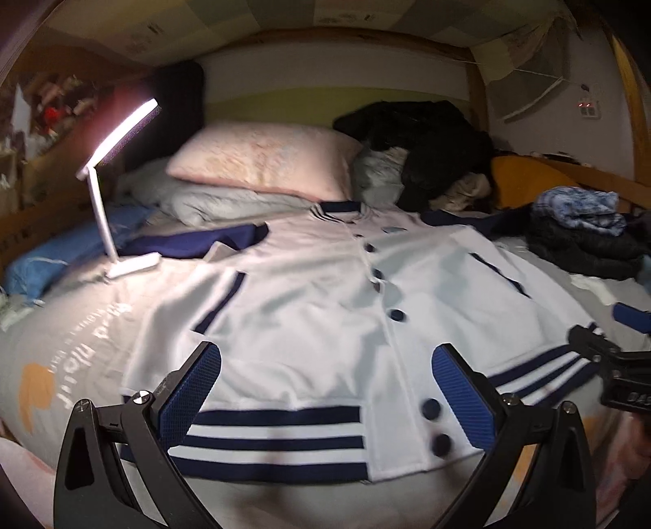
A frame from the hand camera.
How far away from the viewer does the white varsity jacket at (317, 309) sit? (in cm)
=> around 28.0 cm
Find the depth of the pink pillow at (265, 163). (in cm)
=> around 73.4 cm
how far behind the spot at (398, 429), depth-wise, is the spot at (436, 143)? (in cm)
=> around 59.3 cm
